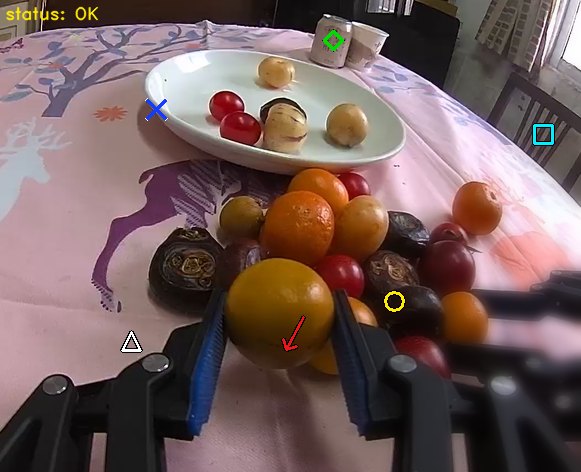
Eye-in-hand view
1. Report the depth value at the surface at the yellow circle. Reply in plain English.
From the lens, the surface at the yellow circle is about 154 millimetres away.
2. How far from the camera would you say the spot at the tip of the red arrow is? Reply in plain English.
Looking through the camera, the spot at the tip of the red arrow is about 103 millimetres away.
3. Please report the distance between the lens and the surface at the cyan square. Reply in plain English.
The scene depth at the surface at the cyan square is 783 millimetres.
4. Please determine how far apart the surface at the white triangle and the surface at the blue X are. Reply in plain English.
The actual distance between the surface at the white triangle and the surface at the blue X is close to 173 millimetres.
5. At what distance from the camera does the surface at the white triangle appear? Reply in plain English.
In camera coordinates, the surface at the white triangle has a depth of 141 millimetres.
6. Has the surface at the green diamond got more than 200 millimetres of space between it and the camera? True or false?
True
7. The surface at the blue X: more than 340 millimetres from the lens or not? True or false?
False
